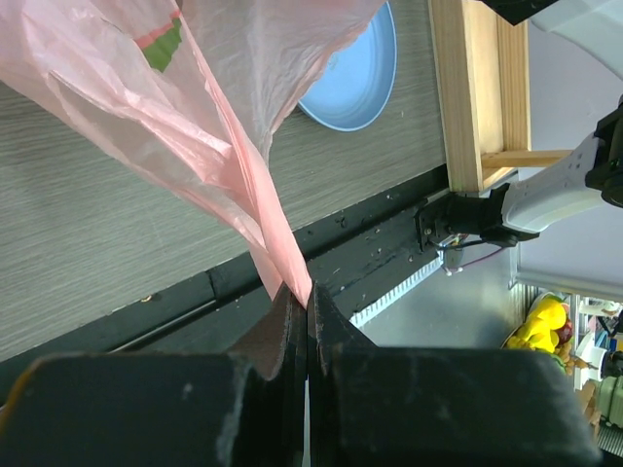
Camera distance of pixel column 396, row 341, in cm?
59.9 cm

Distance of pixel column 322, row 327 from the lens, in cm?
9.2 cm

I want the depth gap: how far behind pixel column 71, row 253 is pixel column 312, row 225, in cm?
18.7 cm

